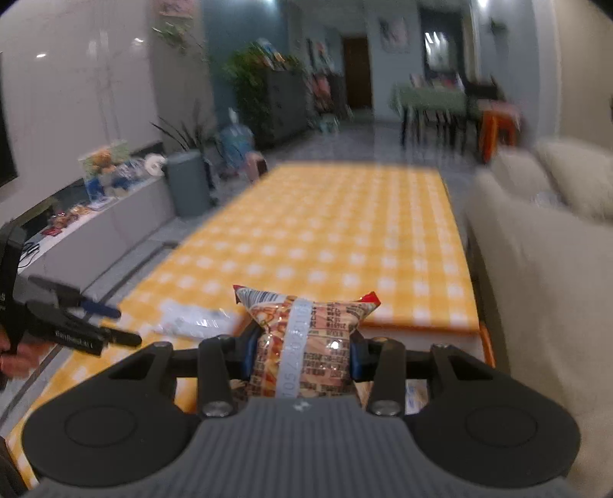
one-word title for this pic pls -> Gripping
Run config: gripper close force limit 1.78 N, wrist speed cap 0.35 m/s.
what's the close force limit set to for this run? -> The gripper close force limit is 1.78 N.
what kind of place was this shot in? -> a home living area
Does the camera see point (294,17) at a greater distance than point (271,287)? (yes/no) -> yes
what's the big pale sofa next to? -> the table with the checkered cloth
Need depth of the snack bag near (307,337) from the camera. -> Roughly 0.105 m from the viewpoint.
